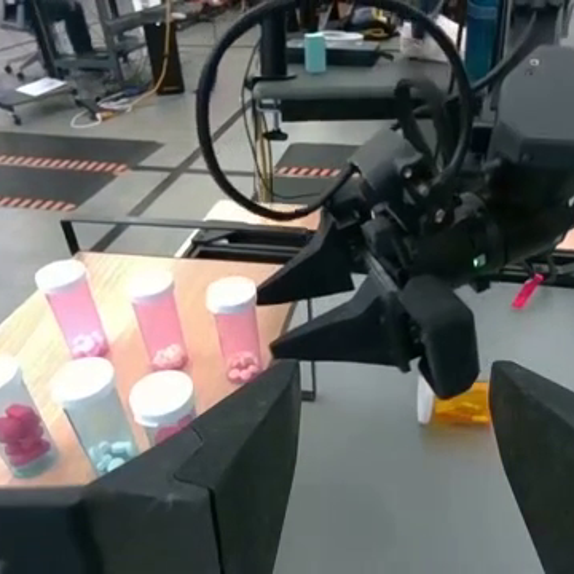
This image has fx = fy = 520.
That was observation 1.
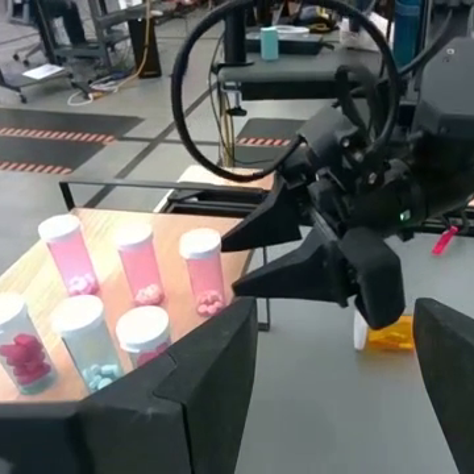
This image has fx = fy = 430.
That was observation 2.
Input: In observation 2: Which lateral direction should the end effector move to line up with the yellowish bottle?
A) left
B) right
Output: B) right
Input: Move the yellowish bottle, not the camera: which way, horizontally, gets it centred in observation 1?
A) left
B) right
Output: A) left
